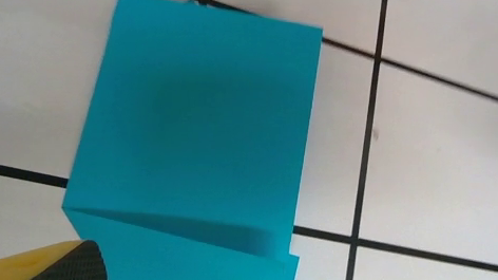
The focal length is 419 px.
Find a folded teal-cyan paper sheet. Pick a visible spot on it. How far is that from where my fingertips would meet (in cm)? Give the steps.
Where the fingertips would meet: at (303, 261), depth ≈ 9.4 cm
Folded teal-cyan paper sheet: at (199, 202), depth ≈ 17.4 cm
Ahead = object depth − fingertip depth = 17.4 − 9.4 = 8.0 cm
Right of the fingertips ≈ -4.2 cm
Down from the fingertips ≈ 0.5 cm
Total distance = √(ahead² + right² + down²) = √(8.0² + (-4.2)² + 0.5²) = 9.0 cm
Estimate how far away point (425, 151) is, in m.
0.231
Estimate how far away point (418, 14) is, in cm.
25.4
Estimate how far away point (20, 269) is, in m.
0.076
